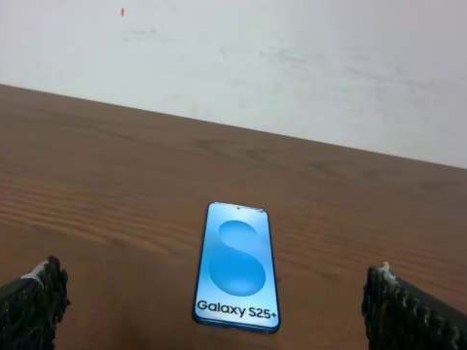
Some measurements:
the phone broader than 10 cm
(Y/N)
N

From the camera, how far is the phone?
approx. 27.6 cm

